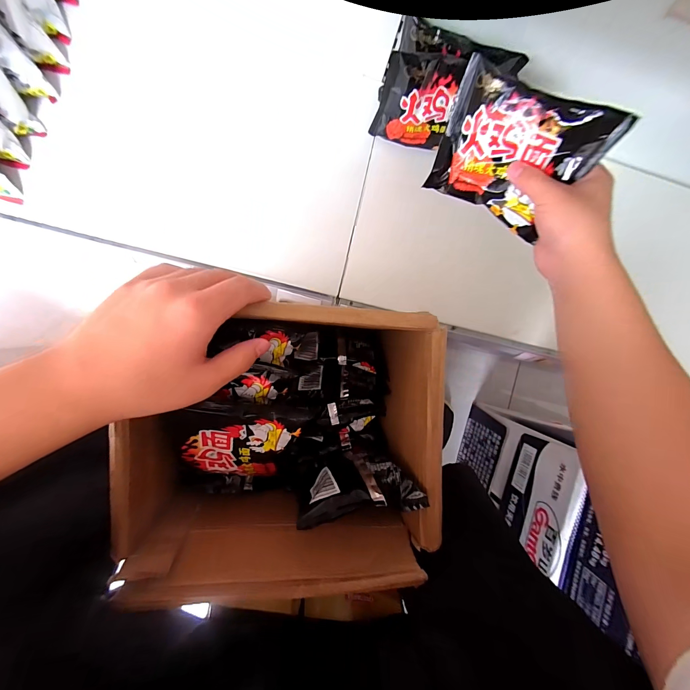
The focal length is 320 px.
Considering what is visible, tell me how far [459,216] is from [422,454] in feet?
1.380

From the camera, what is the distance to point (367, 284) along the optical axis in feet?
2.060

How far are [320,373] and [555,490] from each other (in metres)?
0.353

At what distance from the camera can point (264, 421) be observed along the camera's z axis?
11.58 inches

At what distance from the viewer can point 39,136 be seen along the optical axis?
436 mm

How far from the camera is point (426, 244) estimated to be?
582 millimetres

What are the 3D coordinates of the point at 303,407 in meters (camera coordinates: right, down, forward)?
(-0.053, 0.080, 0.408)

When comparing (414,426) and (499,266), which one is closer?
(414,426)

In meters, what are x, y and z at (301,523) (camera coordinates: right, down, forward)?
(-0.036, 0.149, 0.265)

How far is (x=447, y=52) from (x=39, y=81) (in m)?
0.520

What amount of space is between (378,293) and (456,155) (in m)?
0.301

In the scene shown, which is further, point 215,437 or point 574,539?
point 574,539

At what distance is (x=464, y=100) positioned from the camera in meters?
0.340

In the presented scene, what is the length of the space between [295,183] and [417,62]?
0.846ft

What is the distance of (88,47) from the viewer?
0.448m

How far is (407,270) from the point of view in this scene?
0.610 m

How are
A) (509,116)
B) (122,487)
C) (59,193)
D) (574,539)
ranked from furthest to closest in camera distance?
1. (59,193)
2. (574,539)
3. (509,116)
4. (122,487)

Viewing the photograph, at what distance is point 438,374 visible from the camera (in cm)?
29.6

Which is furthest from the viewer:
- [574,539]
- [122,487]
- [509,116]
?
[574,539]

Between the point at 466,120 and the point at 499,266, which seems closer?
the point at 466,120

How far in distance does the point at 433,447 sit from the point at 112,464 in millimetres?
283

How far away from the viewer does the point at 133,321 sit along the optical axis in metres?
0.197

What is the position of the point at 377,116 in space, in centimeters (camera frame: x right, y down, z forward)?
(4.8, -33.5, 46.7)
